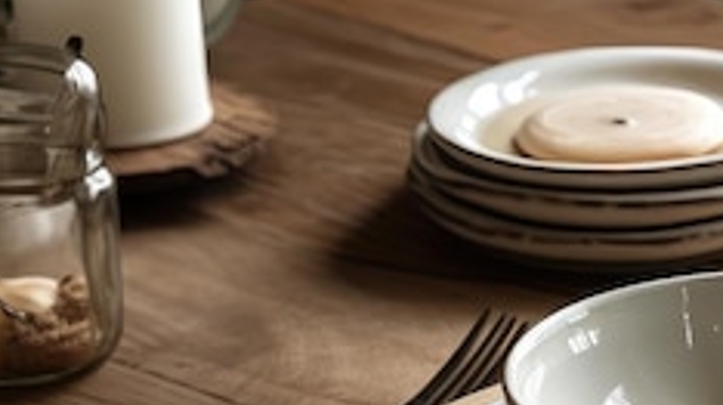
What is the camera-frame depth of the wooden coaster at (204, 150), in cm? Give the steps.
Edges: (120, 183), (253, 96)
Physical size across the view ≈ 8.7 cm
Size in the image = √((253 - 120)² + (183 - 96)²) = 159 px
Focal length ≈ 2480 px
Depth = focal length · physical size / size in the image = 2480 · 8.7 / 159 = 135.7 cm
